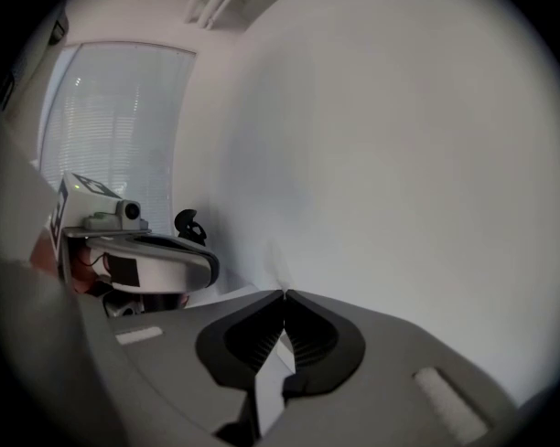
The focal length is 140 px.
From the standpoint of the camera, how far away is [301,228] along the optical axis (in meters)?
0.379

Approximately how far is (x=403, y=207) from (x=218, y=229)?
1.024 meters

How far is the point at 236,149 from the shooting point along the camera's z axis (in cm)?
63.4

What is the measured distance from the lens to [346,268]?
0.948 feet

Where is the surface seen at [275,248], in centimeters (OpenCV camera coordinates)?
(-1.4, 8.6, 47.5)

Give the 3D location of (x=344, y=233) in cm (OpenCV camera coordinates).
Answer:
(14.2, 2.2, 28.7)

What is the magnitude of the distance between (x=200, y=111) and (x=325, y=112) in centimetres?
114.6

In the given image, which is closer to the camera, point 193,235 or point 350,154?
point 350,154

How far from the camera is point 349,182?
0.266 m

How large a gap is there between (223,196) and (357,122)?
77.2 centimetres

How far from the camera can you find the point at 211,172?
0.982 metres

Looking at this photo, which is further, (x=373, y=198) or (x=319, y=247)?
(x=319, y=247)

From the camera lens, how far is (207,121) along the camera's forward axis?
913 millimetres

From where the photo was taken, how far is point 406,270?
19.4 centimetres

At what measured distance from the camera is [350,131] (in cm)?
24.5

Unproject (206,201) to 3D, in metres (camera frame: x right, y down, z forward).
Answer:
(-0.620, -0.184, 1.082)

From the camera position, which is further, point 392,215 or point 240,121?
point 240,121

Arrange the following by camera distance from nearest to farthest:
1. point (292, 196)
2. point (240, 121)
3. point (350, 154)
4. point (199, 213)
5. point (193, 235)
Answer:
point (350, 154) → point (292, 196) → point (240, 121) → point (193, 235) → point (199, 213)

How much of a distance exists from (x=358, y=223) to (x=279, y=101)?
0.469 metres

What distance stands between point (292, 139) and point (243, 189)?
0.327 m

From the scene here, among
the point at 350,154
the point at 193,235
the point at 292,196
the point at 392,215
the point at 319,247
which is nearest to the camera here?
the point at 392,215

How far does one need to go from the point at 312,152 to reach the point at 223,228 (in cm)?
73.9

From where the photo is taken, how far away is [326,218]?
12.51 inches
